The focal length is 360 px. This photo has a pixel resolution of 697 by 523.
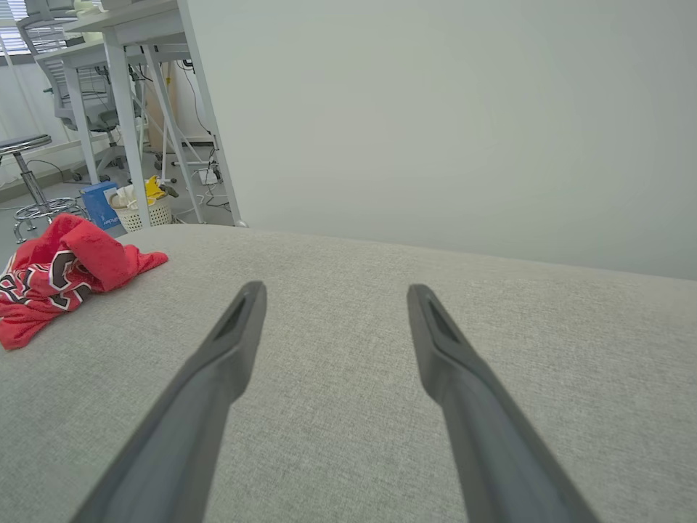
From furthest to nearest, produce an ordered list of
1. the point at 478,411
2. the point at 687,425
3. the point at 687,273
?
the point at 687,273 > the point at 687,425 > the point at 478,411

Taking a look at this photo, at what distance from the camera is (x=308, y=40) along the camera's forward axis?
1.931ft

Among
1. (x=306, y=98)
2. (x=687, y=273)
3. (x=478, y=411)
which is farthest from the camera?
(x=306, y=98)

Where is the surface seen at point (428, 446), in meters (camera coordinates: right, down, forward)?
(0.047, 0.109, 0.212)

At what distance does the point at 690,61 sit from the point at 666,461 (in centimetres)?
46.2

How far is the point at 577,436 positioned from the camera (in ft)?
0.698

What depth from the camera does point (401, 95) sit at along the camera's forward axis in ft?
1.876

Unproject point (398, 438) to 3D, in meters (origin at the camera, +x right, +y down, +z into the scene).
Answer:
(0.030, 0.107, 0.218)

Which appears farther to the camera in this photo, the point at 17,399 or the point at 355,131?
the point at 355,131

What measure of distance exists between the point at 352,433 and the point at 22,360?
32.4cm

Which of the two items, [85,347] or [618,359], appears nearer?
[618,359]

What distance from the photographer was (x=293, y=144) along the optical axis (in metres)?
0.706

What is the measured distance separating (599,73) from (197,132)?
291.7cm

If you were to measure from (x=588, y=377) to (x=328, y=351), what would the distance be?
0.596 ft

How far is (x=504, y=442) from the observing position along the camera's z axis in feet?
0.206

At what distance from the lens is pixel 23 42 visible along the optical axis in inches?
86.85

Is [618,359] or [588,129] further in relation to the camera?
[588,129]

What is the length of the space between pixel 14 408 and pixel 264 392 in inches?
8.42

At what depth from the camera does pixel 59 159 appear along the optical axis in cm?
251.6

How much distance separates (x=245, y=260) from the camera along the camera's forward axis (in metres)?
0.435

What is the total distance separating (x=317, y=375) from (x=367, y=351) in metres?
0.043

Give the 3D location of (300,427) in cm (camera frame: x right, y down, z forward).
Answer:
(-3.1, 10.7, 22.8)

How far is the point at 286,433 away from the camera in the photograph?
0.740 feet
